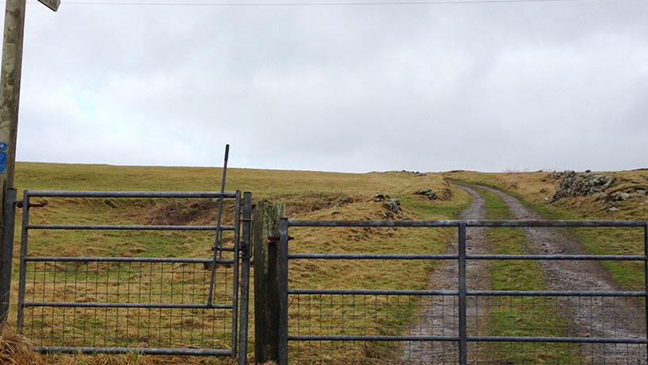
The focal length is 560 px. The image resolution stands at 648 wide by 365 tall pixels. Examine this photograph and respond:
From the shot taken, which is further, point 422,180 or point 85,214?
point 422,180

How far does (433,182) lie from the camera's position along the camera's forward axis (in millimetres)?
46044

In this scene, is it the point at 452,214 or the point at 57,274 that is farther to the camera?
the point at 452,214

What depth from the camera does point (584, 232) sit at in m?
19.7

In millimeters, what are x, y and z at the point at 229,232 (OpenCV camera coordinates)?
(-3646, 1965, 22123)

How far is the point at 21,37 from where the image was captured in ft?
24.9

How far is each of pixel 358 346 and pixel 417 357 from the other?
35.6 inches

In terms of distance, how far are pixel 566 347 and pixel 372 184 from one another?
49.1 metres

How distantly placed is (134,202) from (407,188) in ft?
64.5

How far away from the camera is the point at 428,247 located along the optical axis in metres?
17.9

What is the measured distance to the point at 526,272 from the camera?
1320cm

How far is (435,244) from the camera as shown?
1855 cm

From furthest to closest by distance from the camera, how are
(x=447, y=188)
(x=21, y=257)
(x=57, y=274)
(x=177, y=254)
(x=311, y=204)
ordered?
(x=447, y=188) → (x=311, y=204) → (x=177, y=254) → (x=57, y=274) → (x=21, y=257)

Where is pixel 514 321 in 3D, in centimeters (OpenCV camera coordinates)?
(319, 232, 913)

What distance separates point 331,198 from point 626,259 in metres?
27.0

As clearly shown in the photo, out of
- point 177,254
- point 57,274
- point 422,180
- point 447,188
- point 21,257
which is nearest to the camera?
point 21,257

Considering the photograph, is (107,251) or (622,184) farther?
(622,184)

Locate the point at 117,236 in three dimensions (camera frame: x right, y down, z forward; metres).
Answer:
(-8.38, 2.22, 23.54)

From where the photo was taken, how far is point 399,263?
51.7 feet

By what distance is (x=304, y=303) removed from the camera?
11.1 meters

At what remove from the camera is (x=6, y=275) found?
724 centimetres

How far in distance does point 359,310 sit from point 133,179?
48750 millimetres

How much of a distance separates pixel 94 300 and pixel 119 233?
1312 centimetres
